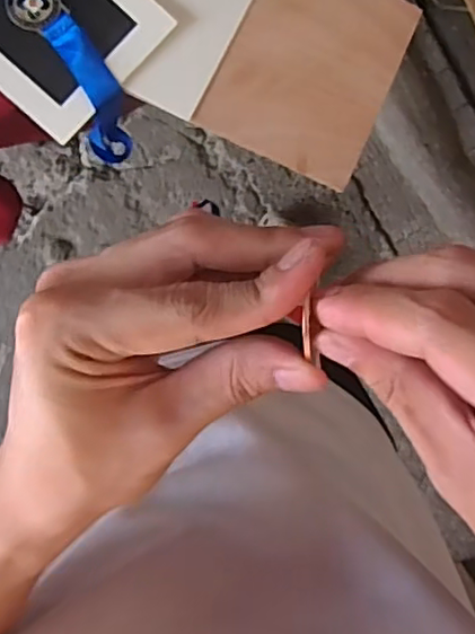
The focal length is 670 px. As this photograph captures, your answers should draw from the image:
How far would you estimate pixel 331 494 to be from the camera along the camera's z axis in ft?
1.159

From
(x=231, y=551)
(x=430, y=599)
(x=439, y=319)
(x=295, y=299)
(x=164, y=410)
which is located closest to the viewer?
(x=439, y=319)

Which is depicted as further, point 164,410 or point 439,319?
point 164,410

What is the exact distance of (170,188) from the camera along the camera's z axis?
1.318m

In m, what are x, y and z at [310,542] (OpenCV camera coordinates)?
(0.035, 0.102, 0.333)

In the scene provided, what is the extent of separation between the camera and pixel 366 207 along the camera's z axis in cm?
137.2

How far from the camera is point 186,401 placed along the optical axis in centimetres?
23.0

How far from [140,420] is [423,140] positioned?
123.5 cm

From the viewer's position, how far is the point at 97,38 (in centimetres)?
58.3

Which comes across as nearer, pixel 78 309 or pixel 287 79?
pixel 78 309

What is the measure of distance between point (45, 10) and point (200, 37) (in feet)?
0.455

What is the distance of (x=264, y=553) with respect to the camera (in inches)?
13.03

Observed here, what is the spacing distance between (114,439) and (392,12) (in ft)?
1.751

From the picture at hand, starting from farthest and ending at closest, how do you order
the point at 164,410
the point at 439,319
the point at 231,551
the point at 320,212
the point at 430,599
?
the point at 320,212 → the point at 231,551 → the point at 430,599 → the point at 164,410 → the point at 439,319

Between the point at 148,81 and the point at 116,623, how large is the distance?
1.475 ft

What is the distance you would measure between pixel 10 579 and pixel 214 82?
1.525 ft

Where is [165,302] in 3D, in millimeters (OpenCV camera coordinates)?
(-22, -5, 209)

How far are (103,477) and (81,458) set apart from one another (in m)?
0.011

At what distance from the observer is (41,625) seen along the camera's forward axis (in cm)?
30.0

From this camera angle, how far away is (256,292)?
0.210 metres

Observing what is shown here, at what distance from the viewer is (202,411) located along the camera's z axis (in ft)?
0.757

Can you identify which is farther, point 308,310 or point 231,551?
point 231,551

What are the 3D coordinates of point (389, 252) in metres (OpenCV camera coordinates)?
(0.321, -0.138, 1.388)
